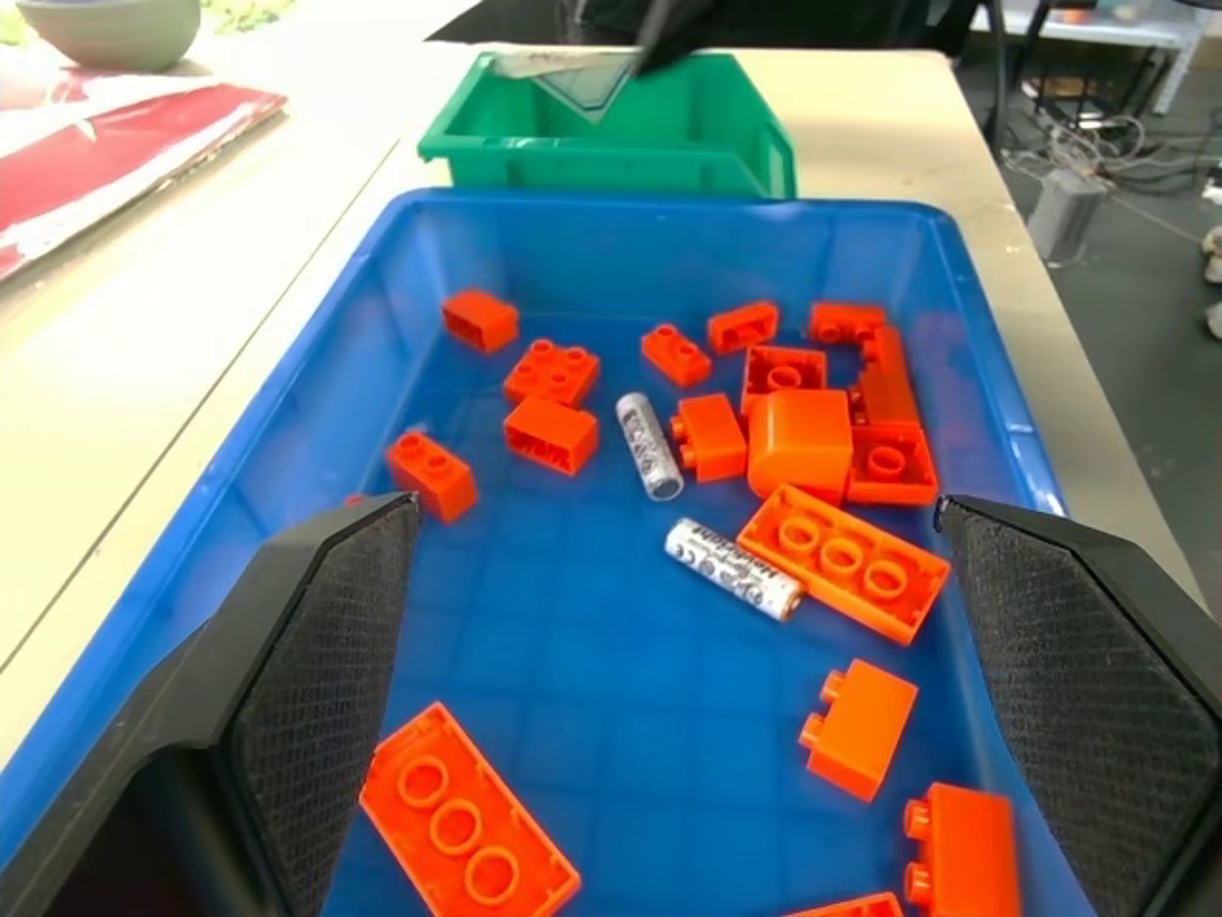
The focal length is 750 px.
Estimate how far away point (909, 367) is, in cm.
28.9
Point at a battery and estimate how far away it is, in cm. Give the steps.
Pixel: (694, 543)
Opposite edges: (670, 530), (794, 604)
Size in the image = sqrt((794 - 670)^2 + (604 - 530)^2) = 144 px
Actual size: about 4.4 cm
Distance = focal length * actual size / size in the image = 750 * 4.4 / 144 = 22.9 cm
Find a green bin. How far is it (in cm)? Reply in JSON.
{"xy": [690, 128], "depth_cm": 40.3}
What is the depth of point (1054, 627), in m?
0.074
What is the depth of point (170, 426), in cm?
30.6
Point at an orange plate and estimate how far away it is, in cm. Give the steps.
Pixel: (472, 851)
Opposite edges: (409, 874), (510, 793)
Size in the image = sqrt((510 - 409)^2 + (874 - 793)^2) = 129 px
Actual size: about 2.8 cm
Distance = focal length * actual size / size in the image = 750 * 2.8 / 129 = 16.3 cm
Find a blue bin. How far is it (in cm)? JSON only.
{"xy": [638, 705], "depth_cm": 20.9}
